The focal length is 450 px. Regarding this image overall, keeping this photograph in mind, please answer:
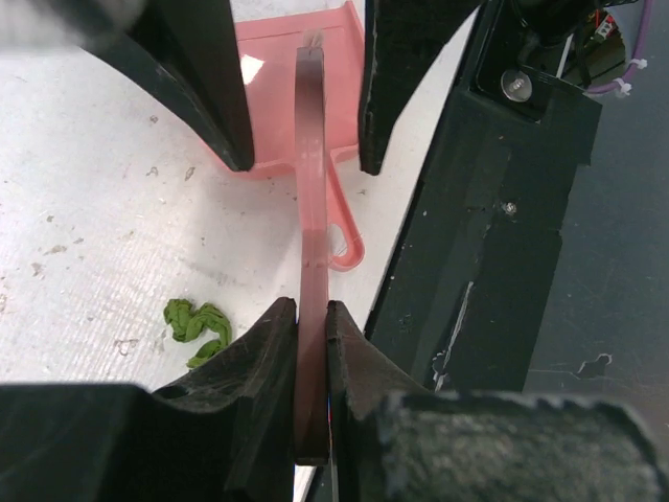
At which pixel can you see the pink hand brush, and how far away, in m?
[309, 188], 0.148 m

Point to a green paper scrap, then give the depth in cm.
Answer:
(198,320), 28.8 cm

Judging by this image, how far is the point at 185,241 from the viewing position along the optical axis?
0.306m

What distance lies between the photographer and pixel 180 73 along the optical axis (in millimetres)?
124

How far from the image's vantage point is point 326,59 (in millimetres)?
351

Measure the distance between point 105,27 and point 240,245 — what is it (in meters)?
0.217

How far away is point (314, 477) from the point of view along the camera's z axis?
309 millimetres

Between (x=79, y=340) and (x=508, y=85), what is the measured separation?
1.259ft

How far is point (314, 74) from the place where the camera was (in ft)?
0.489

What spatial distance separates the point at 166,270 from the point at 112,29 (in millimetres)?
215

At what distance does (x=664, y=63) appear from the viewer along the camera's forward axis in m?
0.443

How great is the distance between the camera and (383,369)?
0.289ft

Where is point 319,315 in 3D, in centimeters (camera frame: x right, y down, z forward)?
(-0.4, 1.8, 12.7)

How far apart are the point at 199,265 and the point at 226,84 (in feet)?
0.593

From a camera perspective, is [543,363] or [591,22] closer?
[543,363]

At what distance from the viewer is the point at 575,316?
1.237ft

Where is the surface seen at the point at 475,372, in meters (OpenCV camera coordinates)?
(0.108, 0.093, 0.347)

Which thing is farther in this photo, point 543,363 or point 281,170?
point 543,363

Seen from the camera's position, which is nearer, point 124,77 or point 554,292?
point 124,77
